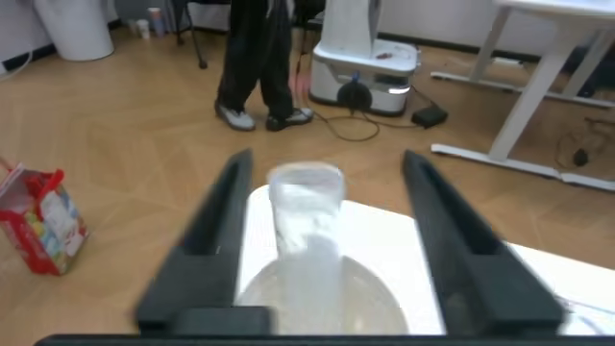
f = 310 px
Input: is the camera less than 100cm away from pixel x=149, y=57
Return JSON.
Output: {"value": false}
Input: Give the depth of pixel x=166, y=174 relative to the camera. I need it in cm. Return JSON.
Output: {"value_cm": 135.3}
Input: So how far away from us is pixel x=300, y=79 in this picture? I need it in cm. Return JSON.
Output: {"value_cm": 210.0}
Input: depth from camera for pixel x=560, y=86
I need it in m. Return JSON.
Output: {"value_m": 2.239}
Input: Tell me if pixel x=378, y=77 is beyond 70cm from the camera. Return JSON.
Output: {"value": true}
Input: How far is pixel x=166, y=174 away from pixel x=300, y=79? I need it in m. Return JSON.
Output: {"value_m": 1.141}
